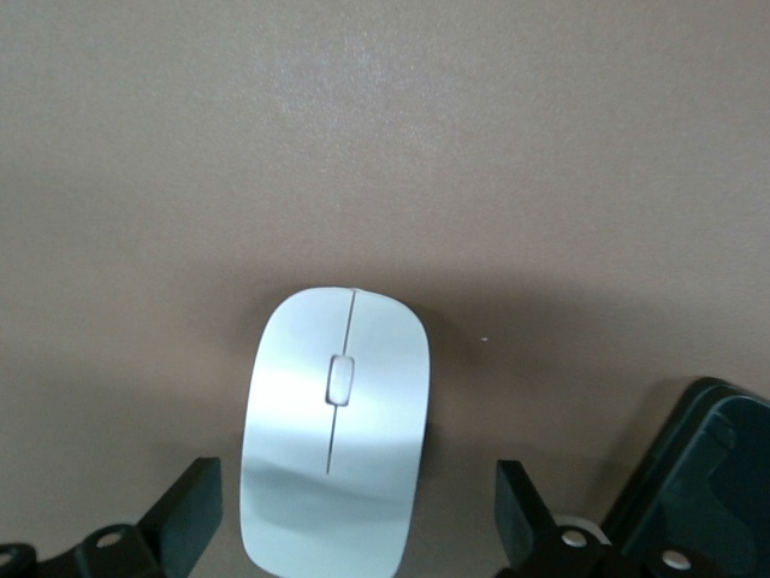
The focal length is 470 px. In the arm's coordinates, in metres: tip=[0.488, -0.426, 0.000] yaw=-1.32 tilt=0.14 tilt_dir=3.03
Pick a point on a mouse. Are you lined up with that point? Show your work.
Mouse: at (335, 429)
Going straight down, the gripper lands at: (359, 470)
Error right in the image ~ -0.005 m
Error up in the image ~ 0.023 m
Image right, in the arm's axes = (cos(yaw), sin(yaw)) = (cos(-1.32), sin(-1.32)) = (0.248, -0.969)
Image up, in the arm's axes = (-sin(yaw), cos(yaw)) = (0.969, 0.248)
Move = error right * image right + error up * image up = -0.005 * (0.248, -0.969) + 0.023 * (0.969, 0.248) = (0.021, 0.011) m
Goal = tip + move = (0.488, -0.426) + (0.021, 0.011) = (0.509, -0.415) m
Distance to move = sqrt(0.021**2 + 0.011**2) = 0.024 m
Lined up (within 0.02 m)? 0.024 >= 0.02, so no
